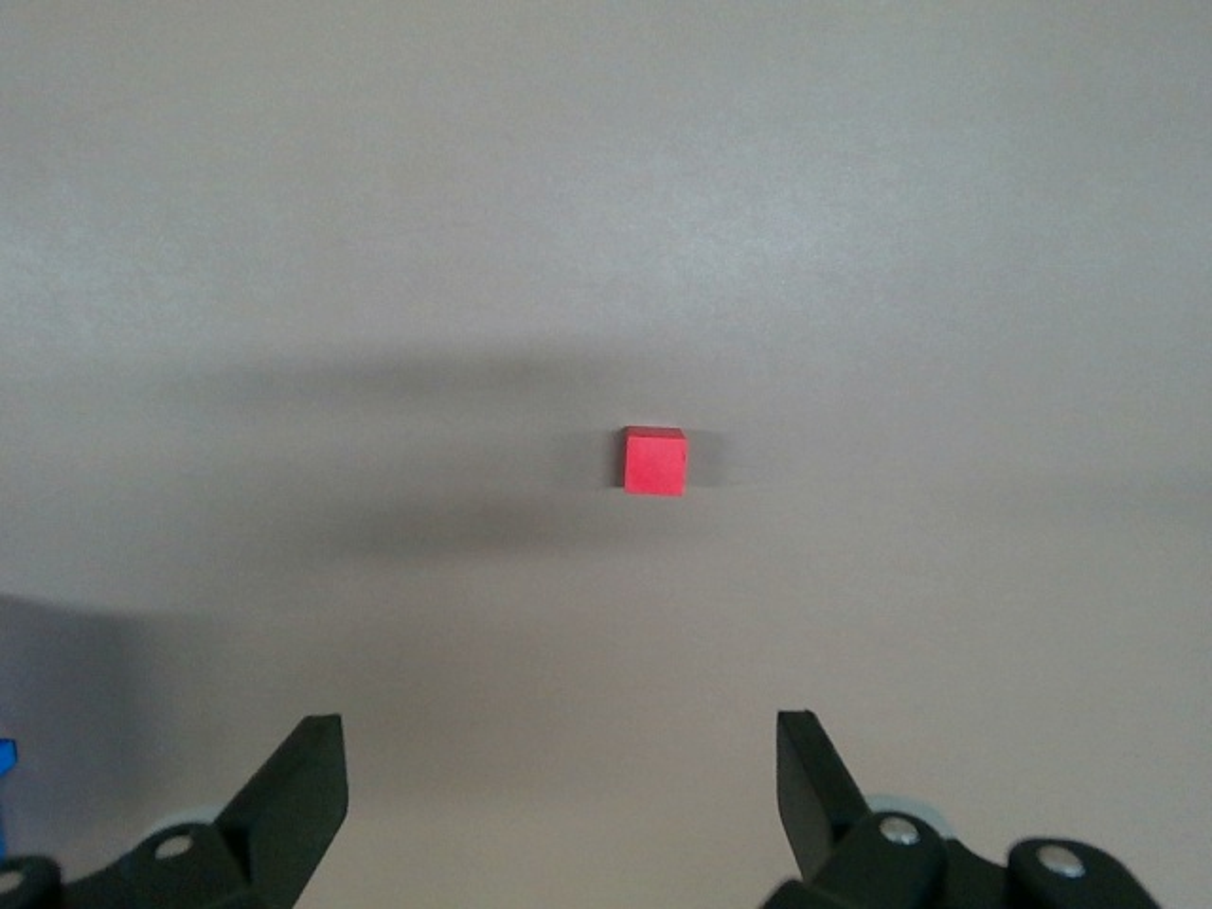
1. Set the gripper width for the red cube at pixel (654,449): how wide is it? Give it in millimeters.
36 mm
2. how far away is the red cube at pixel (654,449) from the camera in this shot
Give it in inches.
17.1 in
